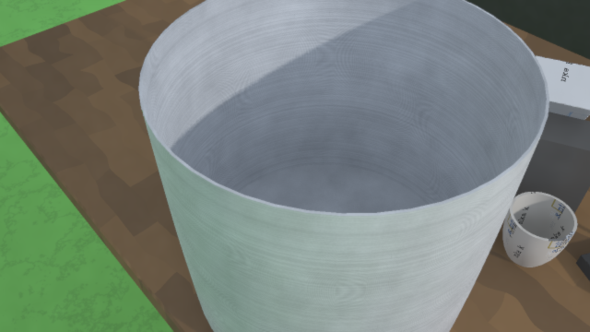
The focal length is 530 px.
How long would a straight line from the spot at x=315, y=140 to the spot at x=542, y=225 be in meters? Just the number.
0.212
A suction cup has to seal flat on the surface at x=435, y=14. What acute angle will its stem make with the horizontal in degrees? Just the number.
0
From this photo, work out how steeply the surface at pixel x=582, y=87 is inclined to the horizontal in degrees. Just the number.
35
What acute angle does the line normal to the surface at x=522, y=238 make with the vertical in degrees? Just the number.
89
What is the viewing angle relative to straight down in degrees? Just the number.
45
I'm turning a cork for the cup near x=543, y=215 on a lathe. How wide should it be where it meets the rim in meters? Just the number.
0.046
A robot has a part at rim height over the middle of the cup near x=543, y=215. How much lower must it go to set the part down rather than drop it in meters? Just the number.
0.047
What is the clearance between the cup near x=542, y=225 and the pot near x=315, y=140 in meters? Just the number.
0.030
